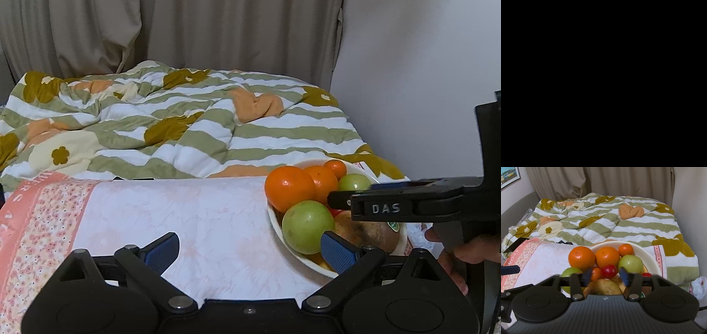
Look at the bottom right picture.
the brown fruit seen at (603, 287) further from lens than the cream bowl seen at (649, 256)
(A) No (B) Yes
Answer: A
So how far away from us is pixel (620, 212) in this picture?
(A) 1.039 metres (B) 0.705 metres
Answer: B
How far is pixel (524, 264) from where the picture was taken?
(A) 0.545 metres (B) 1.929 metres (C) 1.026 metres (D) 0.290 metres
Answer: D
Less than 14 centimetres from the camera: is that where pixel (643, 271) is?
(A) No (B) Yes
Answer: A
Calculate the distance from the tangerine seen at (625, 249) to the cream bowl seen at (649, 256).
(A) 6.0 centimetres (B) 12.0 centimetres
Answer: A
